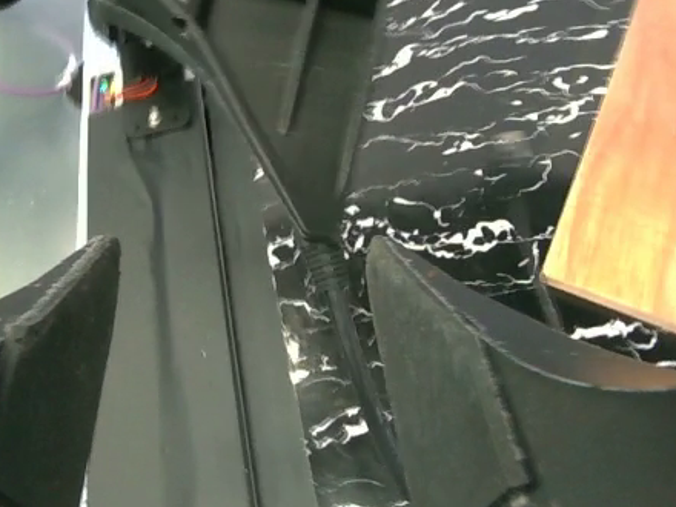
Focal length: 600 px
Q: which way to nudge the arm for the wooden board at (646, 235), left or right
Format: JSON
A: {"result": "right"}
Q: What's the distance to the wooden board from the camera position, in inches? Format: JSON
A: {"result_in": 18.1}
